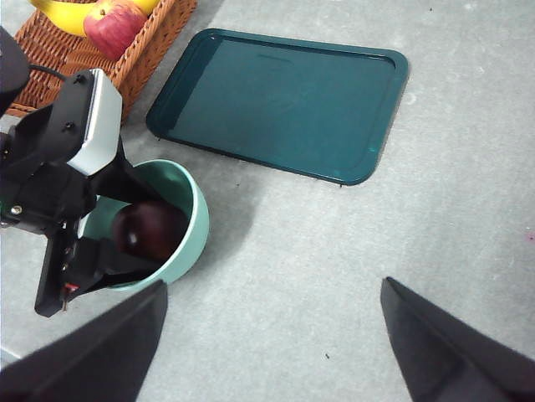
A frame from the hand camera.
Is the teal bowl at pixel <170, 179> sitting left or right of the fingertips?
left
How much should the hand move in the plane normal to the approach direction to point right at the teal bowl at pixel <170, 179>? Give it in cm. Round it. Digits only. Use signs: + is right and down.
[-9, 3]
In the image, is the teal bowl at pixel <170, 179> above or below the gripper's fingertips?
above
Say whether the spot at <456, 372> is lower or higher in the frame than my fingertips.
lower
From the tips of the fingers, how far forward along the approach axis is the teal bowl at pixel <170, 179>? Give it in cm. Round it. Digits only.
22
